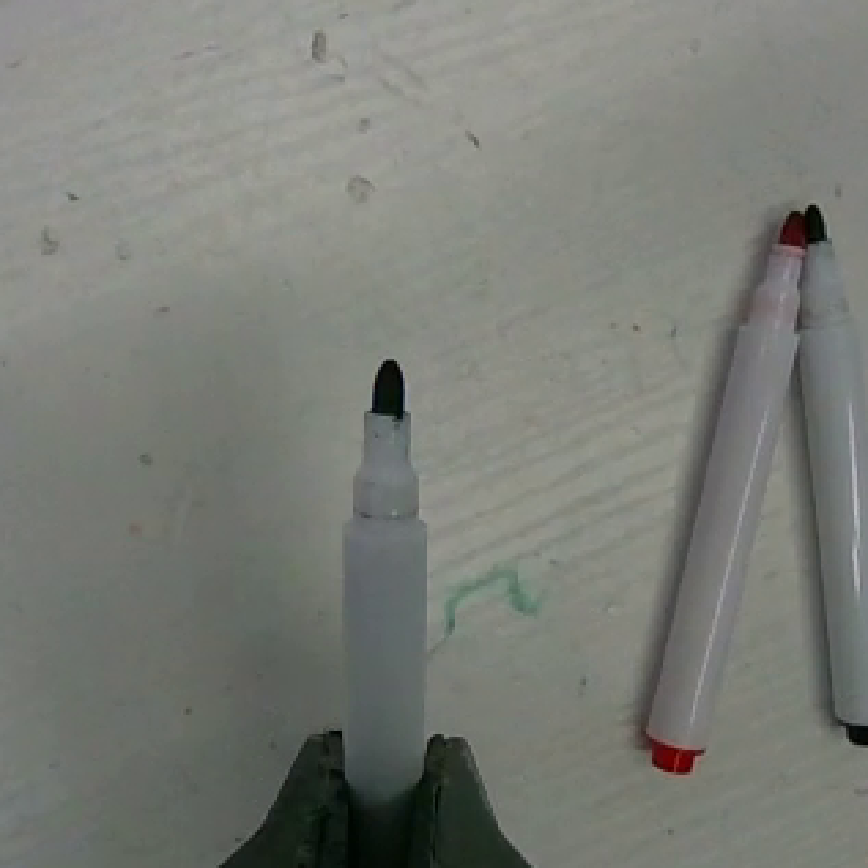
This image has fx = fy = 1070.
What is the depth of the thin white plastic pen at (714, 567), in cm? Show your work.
Real span ~ 8.8 cm
Endpoints: (668, 772), (796, 214)
Apparent span = sqrt((796 - 668)**2 + (772 - 214)**2) = 572 px
Distance = focal length * real span / apparent span = 1070 * 8.8 / 572 = 16.5 cm
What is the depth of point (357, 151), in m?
0.145
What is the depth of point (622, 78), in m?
0.150
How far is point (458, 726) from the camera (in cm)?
17.0
